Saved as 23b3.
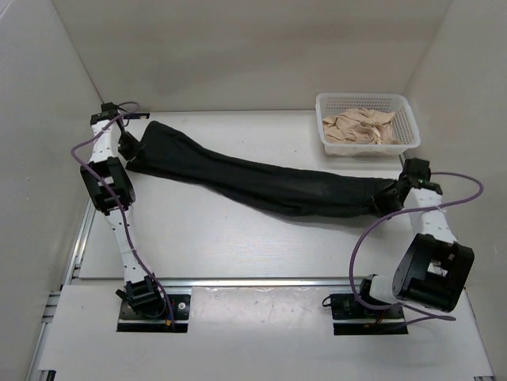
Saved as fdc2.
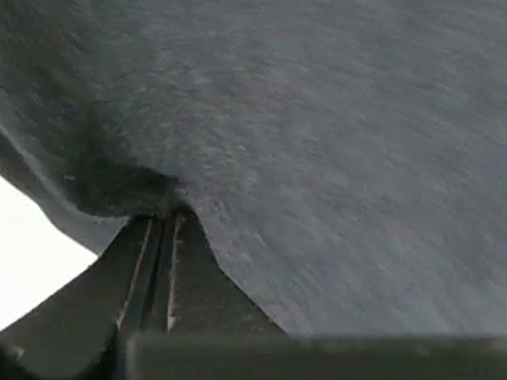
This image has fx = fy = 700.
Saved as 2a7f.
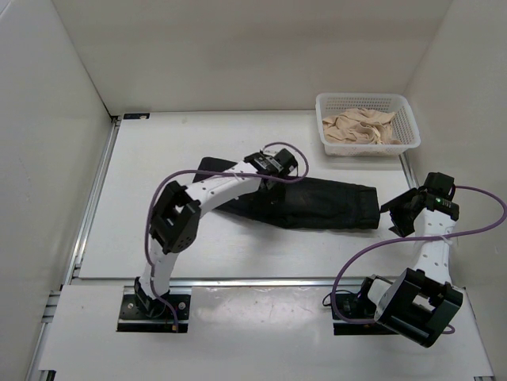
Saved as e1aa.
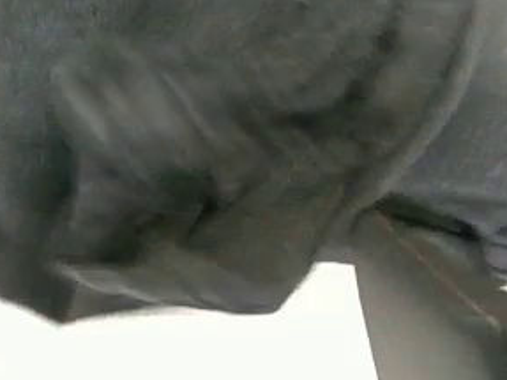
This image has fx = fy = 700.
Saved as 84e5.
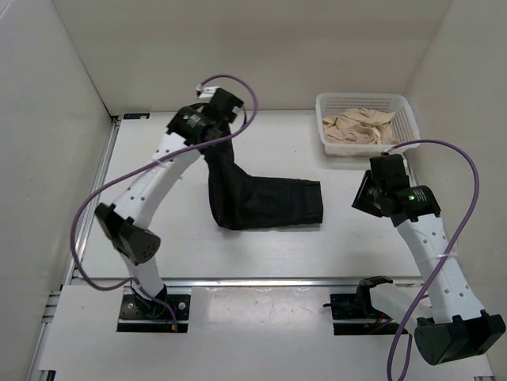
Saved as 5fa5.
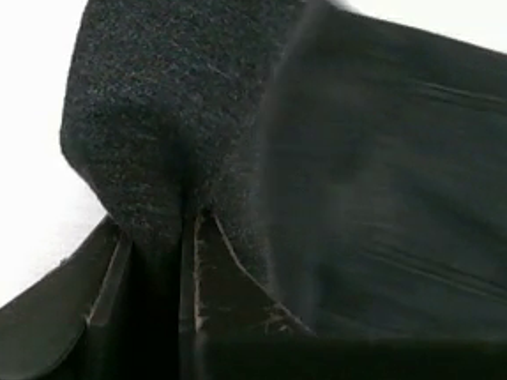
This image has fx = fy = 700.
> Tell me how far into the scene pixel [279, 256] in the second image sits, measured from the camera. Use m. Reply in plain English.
Somewhere near 0.179 m.
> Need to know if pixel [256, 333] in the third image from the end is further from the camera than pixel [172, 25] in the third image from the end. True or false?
true
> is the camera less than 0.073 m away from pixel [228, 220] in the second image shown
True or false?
false
